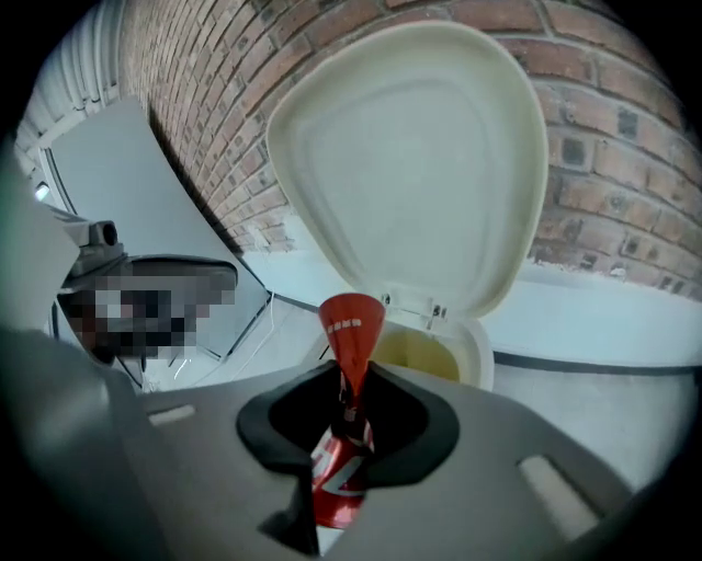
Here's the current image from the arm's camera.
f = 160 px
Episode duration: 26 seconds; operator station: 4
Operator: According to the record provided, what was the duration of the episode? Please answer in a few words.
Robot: 26 seconds
Operator: Estimate the distance between the camera and pixel (359,343). A rough figure will do.
Robot: That's 0.10m.
Operator: depth from camera for pixel (431,310)
A rough figure will do.
Robot: That's 0.18m.
Operator: Which is further into the scene, pixel (246,332) or the can at pixel (349,329)?
Robot: Pixel (246,332) sits farther back.
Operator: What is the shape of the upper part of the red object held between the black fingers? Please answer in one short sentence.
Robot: It is shaped like a cone that widens towards the top.
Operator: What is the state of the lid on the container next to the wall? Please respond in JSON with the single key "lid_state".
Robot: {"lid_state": "open"}
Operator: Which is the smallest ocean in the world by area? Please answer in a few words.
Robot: The Arctic Ocean
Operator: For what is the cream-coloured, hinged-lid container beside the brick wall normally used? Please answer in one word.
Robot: Waste
